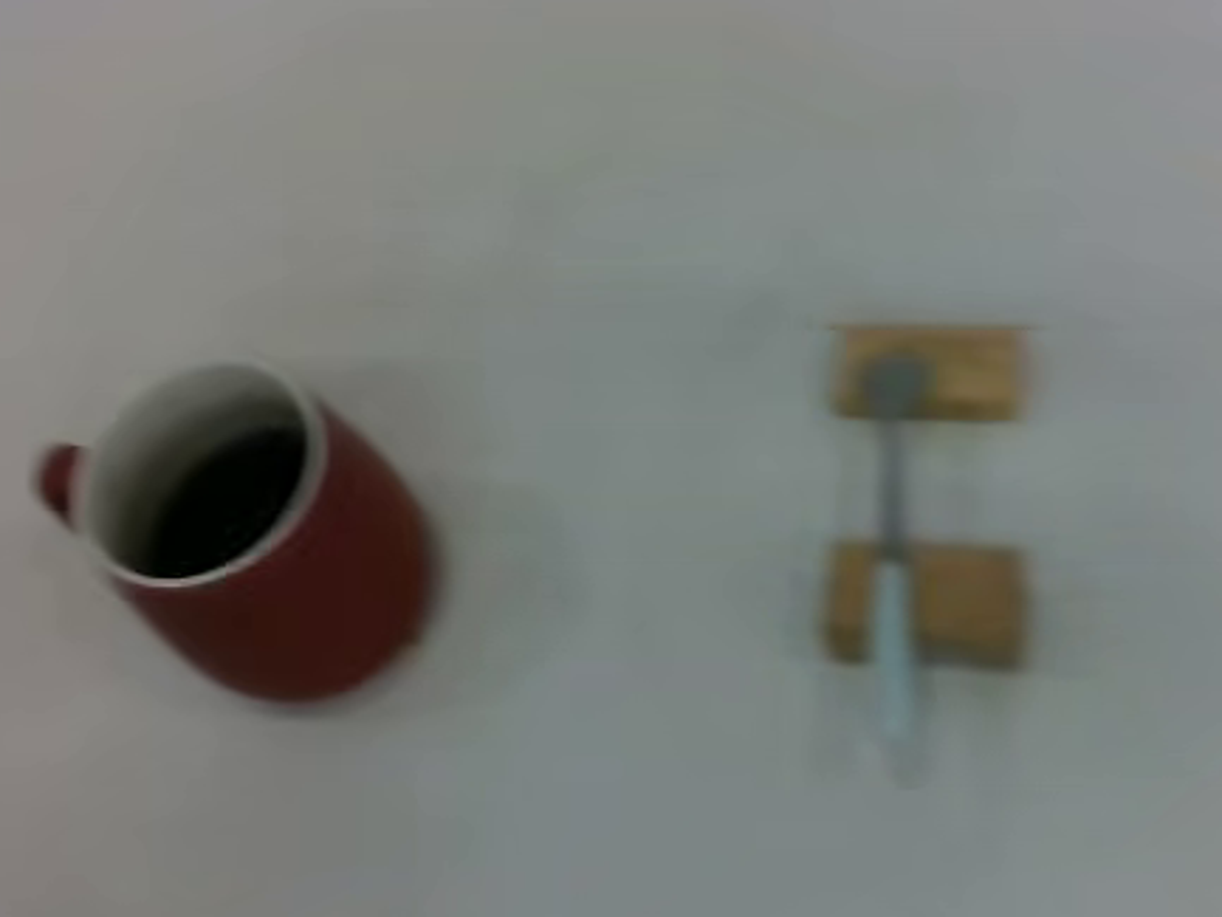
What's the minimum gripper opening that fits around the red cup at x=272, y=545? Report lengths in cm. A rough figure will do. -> 11 centimeters
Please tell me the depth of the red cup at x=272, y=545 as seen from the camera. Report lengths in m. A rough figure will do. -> 0.49 meters
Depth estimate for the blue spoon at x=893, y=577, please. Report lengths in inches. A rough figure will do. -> 20 inches
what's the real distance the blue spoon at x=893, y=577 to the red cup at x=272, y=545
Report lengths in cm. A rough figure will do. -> 18 centimeters
